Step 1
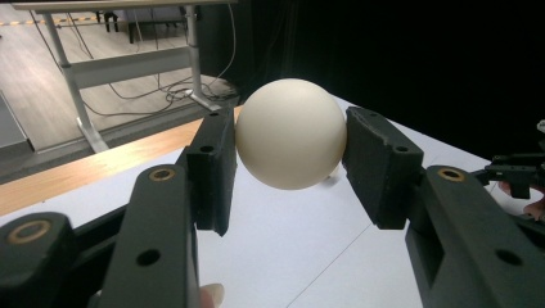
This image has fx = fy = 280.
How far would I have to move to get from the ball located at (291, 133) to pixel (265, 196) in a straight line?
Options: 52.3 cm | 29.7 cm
29.7 cm
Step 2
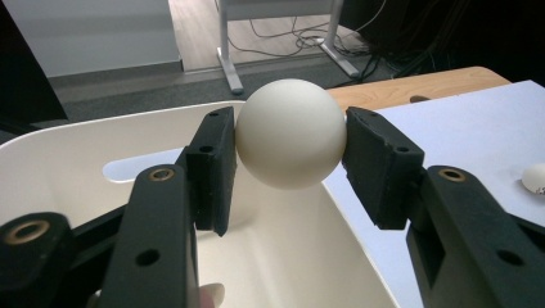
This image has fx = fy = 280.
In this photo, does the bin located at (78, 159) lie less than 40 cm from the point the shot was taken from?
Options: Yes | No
Yes
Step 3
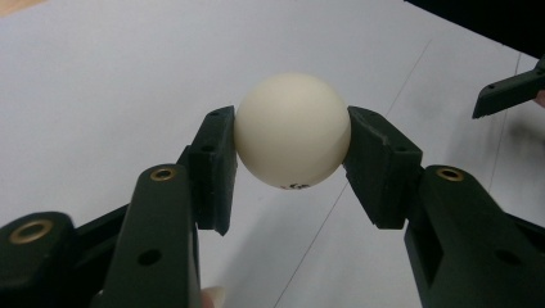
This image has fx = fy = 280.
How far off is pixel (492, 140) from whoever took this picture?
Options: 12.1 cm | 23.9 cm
23.9 cm
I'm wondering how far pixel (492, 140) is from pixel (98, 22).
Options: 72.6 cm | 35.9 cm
35.9 cm
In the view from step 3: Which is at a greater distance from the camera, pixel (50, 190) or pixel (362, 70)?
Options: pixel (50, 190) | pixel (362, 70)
pixel (362, 70)
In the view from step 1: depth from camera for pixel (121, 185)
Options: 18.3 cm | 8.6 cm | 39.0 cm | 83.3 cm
39.0 cm
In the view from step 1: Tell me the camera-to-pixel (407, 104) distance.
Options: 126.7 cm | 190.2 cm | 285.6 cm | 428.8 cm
126.7 cm
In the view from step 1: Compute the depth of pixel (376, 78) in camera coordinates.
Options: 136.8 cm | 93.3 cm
136.8 cm
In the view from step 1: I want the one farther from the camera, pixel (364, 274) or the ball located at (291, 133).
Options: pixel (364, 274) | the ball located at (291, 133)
pixel (364, 274)
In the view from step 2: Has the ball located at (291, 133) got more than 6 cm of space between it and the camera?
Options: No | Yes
Yes
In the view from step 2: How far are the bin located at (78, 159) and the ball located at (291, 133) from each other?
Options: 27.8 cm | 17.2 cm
17.2 cm
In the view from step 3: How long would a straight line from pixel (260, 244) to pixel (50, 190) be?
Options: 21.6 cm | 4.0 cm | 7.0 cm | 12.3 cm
12.3 cm
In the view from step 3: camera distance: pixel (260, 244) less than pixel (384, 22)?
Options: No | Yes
Yes
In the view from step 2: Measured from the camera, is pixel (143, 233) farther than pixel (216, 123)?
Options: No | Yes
No
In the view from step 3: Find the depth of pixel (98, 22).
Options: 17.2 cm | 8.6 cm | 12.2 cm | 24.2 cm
24.2 cm
